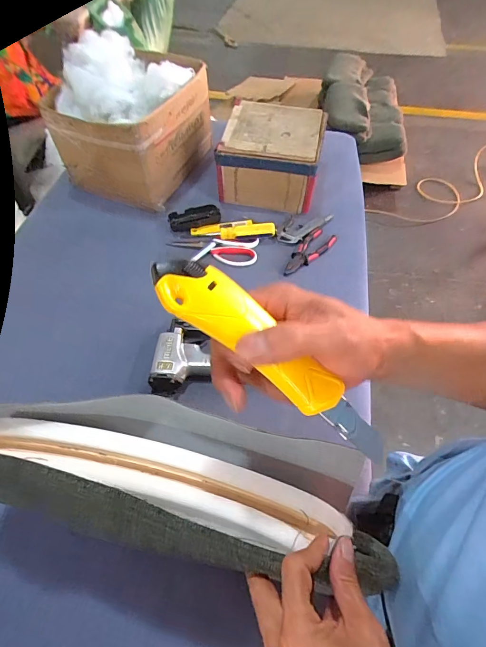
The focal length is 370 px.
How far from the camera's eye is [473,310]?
5.389ft

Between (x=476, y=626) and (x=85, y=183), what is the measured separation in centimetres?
94.8

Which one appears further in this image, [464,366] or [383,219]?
[383,219]

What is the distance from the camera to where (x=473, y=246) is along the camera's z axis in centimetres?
185.0

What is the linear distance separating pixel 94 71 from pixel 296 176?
17.74 inches

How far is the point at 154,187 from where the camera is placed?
2.608 ft

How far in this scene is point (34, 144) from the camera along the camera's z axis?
5.198 ft

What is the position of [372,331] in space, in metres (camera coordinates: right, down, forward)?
(0.081, 0.005, 0.230)

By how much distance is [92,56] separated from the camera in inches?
28.18

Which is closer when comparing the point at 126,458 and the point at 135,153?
the point at 126,458

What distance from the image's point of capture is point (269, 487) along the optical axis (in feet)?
1.03

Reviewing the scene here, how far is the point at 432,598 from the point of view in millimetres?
265

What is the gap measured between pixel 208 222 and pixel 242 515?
627 mm

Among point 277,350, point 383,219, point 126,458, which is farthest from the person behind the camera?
point 383,219

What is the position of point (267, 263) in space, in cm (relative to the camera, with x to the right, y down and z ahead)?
(4.9, -12.0, 73.5)

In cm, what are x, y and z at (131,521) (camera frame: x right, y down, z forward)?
(-8.8, 15.6, 28.9)

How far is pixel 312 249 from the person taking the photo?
2.478 ft

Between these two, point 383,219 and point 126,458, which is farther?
point 383,219

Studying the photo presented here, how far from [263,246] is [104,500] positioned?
575 millimetres

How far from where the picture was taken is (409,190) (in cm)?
203.7

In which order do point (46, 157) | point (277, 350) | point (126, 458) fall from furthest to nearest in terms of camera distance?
1. point (46, 157)
2. point (126, 458)
3. point (277, 350)

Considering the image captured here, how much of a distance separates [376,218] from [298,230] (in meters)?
1.30

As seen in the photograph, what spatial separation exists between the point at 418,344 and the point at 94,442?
282mm
